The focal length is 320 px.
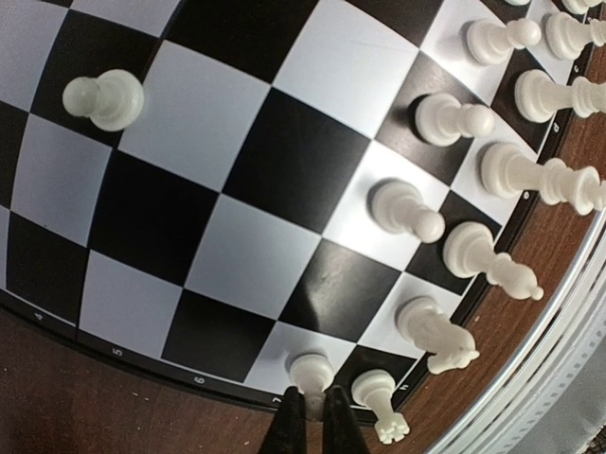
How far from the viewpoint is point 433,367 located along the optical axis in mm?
91

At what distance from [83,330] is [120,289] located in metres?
0.026

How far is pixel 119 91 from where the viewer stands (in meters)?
0.061

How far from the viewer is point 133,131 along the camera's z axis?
7.2 centimetres

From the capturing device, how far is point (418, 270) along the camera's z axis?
104 mm

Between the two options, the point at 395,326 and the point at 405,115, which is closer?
the point at 405,115

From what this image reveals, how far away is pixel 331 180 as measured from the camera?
3.46 inches

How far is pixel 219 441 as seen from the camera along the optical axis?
5.55 inches

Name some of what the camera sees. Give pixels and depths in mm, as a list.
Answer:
- board (237, 236): 88 mm
- lone pawn (102, 99): 54 mm

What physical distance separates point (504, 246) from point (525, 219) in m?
0.015

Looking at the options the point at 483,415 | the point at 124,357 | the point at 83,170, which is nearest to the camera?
the point at 83,170

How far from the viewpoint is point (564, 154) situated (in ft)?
0.401

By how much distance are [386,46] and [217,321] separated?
0.097 metres

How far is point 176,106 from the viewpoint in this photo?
0.073 meters

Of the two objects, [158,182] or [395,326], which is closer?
[158,182]

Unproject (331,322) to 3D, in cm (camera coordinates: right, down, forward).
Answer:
(0.7, 2.9, 10.5)

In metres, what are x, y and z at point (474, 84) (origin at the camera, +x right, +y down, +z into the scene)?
(0.052, -0.049, 0.085)

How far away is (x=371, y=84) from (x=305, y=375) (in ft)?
0.302
